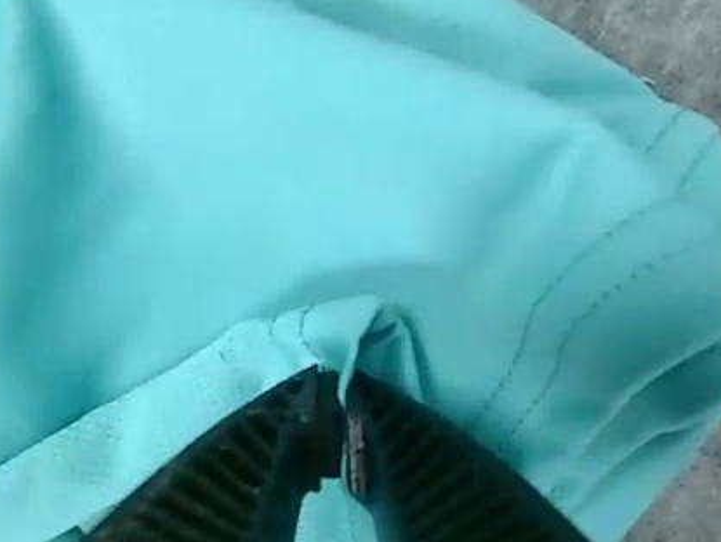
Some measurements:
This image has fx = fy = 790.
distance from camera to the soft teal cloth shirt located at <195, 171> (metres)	0.140
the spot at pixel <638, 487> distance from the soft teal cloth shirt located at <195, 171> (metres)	0.100
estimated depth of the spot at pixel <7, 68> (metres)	0.135
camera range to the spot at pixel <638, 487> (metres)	0.146
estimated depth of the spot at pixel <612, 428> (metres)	0.137
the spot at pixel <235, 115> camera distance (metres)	0.136
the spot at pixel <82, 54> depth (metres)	0.135
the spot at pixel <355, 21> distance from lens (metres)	0.134
